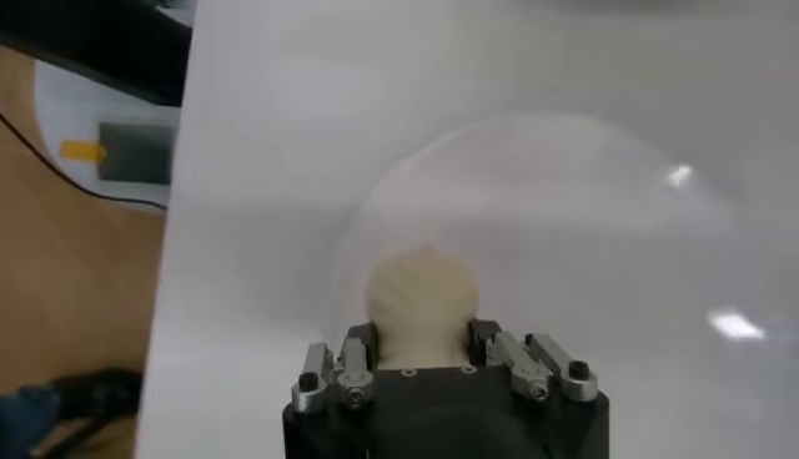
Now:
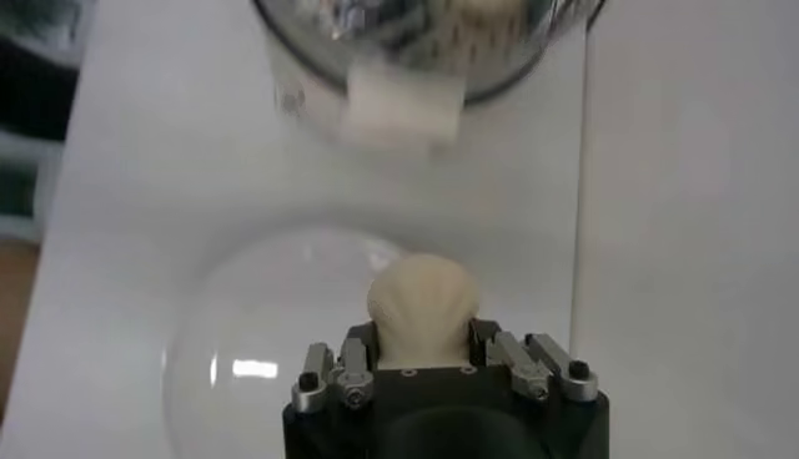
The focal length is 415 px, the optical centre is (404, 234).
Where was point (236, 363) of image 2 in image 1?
hidden
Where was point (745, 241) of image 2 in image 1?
out of view
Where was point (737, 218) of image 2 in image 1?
out of view
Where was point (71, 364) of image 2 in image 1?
[213, 313]
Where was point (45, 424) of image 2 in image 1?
[190, 385]
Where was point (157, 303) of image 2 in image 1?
[307, 236]
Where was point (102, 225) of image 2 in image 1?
[238, 137]
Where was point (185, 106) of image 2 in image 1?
out of view
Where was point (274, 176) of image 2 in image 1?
[446, 58]
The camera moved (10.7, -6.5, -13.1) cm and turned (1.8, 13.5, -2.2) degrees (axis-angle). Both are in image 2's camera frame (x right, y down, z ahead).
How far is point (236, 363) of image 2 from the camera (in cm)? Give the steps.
Match in image 1: hidden, so can't triangulate
Estimated depth: about 43.8 cm
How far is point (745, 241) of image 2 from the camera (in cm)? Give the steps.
Match in image 1: out of view, so can't triangulate
Estimated depth: about 31.9 cm
